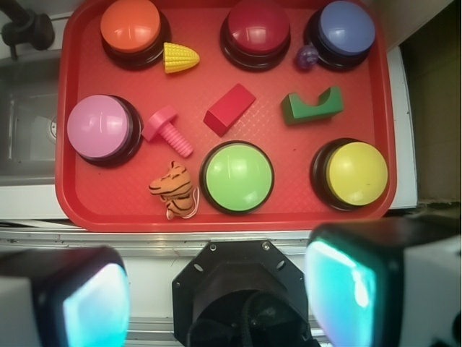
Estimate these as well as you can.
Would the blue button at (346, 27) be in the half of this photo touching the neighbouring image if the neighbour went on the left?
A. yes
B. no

B

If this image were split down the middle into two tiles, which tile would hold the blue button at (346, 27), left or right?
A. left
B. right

B

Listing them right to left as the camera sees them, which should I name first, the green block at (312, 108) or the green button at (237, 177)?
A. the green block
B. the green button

A

